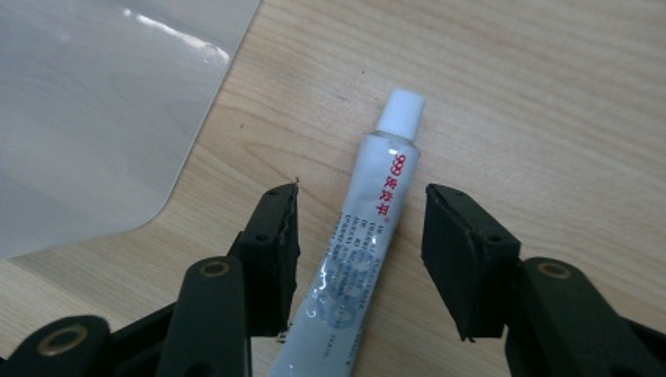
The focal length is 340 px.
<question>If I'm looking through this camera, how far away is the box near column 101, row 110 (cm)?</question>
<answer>14.7 centimetres.</answer>
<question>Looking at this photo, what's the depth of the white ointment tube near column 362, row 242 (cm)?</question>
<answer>12.2 centimetres.</answer>
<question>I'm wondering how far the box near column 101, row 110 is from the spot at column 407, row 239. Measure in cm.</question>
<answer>14.1 centimetres.</answer>
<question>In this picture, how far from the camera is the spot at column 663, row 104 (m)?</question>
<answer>0.127 metres.</answer>
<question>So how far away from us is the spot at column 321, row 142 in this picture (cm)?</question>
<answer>13.9 centimetres.</answer>
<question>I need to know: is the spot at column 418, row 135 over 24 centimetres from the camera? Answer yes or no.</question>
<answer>No.</answer>
